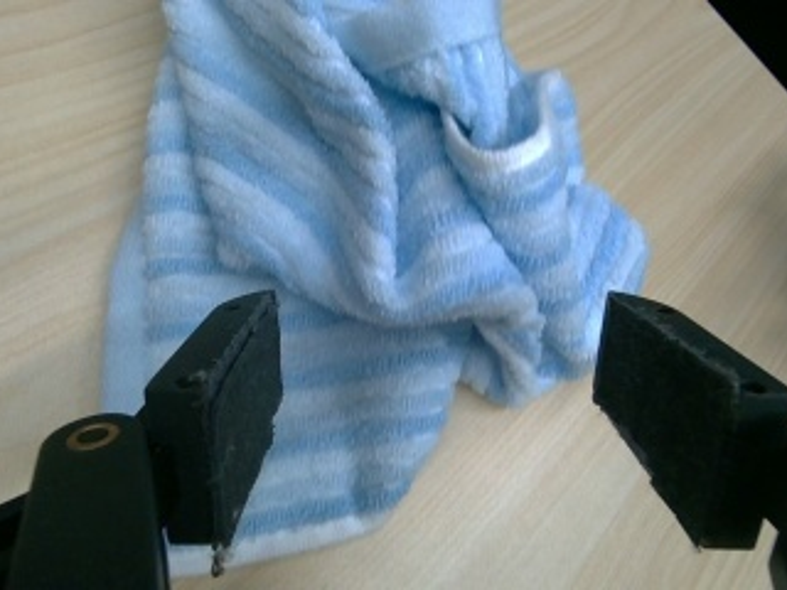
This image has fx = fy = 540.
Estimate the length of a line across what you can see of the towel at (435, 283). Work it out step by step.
True span ≈ 16.2 cm
Endpoints: (111, 283), (640, 283)
Span in the image = 640 - 111 = 529 px
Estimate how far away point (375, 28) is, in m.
0.136
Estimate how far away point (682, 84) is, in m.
0.311
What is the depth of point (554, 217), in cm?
13.3
